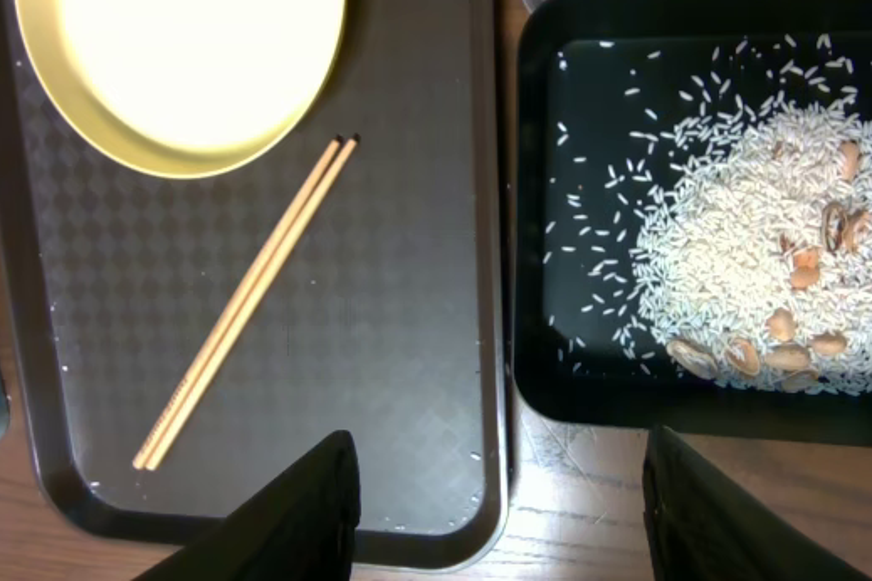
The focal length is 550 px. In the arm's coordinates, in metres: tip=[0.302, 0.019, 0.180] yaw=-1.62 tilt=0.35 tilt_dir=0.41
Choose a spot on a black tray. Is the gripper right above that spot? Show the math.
Black tray: at (681, 19)
Where the gripper would land: (551, 302)
Gap right in the picture ~ 0.057 m
Gap up in the picture ~ 0.131 m
Picture right, in the arm's axes = (cos(yaw), sin(yaw)) = (cos(-1.62), sin(-1.62)) = (-0.049, -0.999)
Picture up, in the arm's axes = (-sin(yaw), cos(yaw)) = (0.999, -0.049)
Move = gap right * picture right + gap up * picture up = 0.057 * (-0.049, -0.999) + 0.131 * (0.999, -0.049) = (0.128, -0.063) m
Target = tip + move = (0.302, 0.019) + (0.128, -0.063) = (0.430, -0.044) m
Length of the move = sqrt(0.128**2 + (-0.063)**2) = 0.143 m
Lined up (within 0.02 m)? 0.143 >= 0.02, so no
